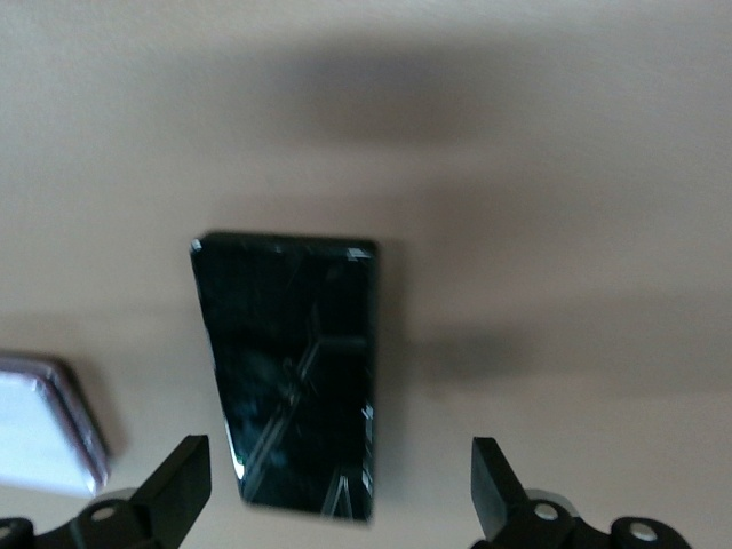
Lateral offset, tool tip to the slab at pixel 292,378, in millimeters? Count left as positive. 22
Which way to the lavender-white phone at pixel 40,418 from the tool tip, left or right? left
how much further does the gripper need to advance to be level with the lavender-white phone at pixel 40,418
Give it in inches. 2.0
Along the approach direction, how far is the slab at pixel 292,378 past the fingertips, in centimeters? 2.4
